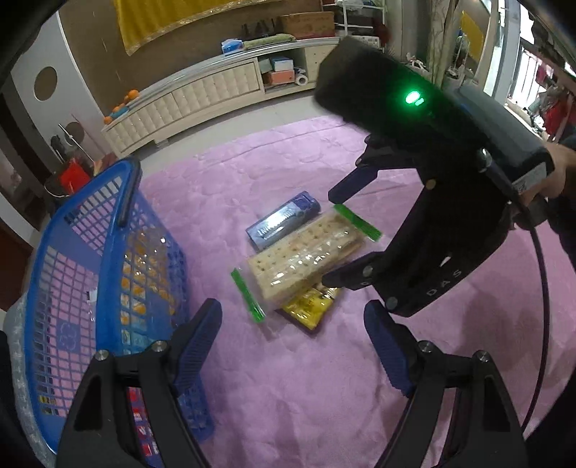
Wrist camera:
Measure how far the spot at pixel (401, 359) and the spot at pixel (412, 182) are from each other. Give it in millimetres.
252 millimetres
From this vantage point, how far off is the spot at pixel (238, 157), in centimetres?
32 centimetres
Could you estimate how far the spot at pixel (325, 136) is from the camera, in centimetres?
32 centimetres
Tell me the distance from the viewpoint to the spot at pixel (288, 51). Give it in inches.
42 inches
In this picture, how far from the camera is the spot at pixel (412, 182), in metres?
0.25 metres
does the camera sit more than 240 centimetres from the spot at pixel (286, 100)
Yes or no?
No
